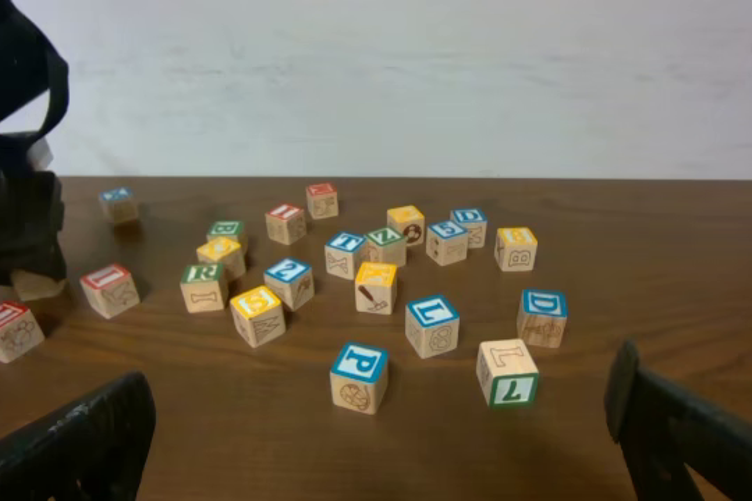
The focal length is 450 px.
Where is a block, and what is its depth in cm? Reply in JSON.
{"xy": [358, 375], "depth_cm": 28.1}
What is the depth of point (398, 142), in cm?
60.4
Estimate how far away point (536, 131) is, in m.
0.59
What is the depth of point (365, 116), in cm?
58.7
